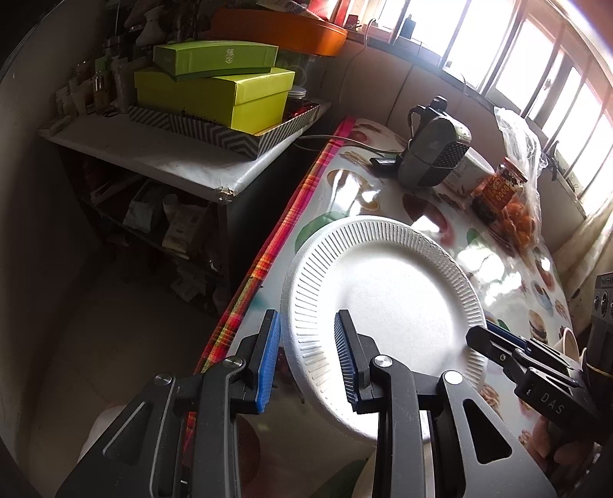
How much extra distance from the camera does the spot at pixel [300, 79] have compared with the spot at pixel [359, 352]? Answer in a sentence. The additional distance from the camera to the spot at pixel [300, 79], beyond the spot at pixel [359, 352], is 31.6 centimetres.
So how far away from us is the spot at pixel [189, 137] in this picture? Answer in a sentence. The camera sees the spot at pixel [189, 137] at a depth of 30.1 centimetres.
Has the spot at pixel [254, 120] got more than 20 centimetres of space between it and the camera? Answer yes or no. Yes
